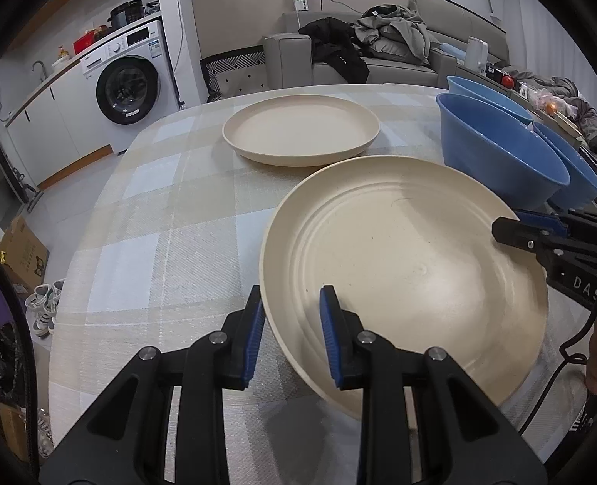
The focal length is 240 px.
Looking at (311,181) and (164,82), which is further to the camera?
(164,82)

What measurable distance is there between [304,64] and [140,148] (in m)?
1.609

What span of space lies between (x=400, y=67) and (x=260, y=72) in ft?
5.017

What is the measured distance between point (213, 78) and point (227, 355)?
9.440 ft

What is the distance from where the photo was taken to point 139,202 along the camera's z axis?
251mm

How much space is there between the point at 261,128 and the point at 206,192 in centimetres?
15.8

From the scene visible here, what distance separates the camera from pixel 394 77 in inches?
61.11

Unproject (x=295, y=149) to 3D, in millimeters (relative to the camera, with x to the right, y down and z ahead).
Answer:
(-3, -124, 296)

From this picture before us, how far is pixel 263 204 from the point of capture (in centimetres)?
23.8

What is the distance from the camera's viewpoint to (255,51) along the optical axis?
1.900m

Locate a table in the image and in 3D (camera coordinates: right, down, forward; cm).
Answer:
(154, 228), at (-15.8, -1.4, 22.2)

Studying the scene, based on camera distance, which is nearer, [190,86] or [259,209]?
[259,209]

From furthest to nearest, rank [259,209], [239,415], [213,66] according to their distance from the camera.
[213,66] → [259,209] → [239,415]

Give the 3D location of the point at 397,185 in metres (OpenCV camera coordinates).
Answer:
(0.087, -0.049, 0.189)

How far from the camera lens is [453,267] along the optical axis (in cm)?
15.5

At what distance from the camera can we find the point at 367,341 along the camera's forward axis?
7.3 cm

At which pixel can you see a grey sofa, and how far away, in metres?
[377, 62], 1.508 metres

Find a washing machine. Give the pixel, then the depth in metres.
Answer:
[127, 90], 1.227 metres

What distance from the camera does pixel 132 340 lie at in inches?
5.70

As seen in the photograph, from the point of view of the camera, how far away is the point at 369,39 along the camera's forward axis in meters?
1.546
